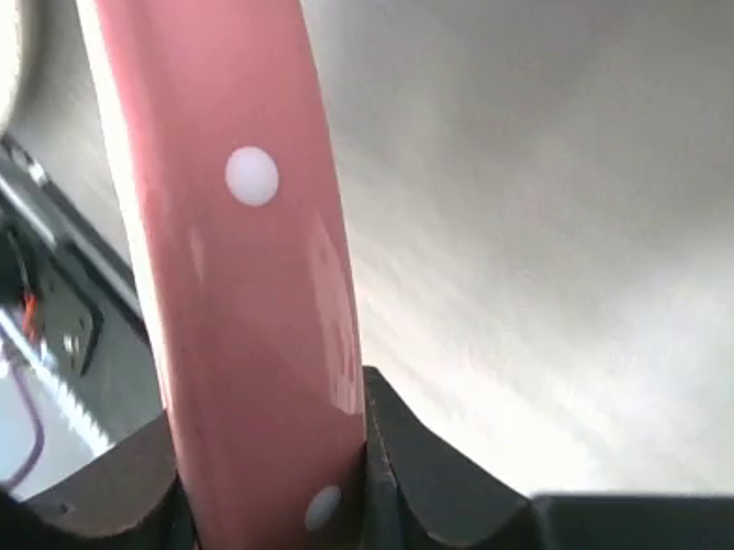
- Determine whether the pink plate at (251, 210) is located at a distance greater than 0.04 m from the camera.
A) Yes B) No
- A
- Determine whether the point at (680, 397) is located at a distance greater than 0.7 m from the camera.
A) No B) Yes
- A
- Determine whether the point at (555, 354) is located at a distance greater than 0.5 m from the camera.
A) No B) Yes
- A
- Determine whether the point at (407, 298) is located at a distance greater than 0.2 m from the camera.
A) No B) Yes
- B
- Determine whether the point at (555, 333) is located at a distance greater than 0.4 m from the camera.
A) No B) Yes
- A
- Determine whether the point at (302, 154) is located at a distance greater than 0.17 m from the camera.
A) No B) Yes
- A
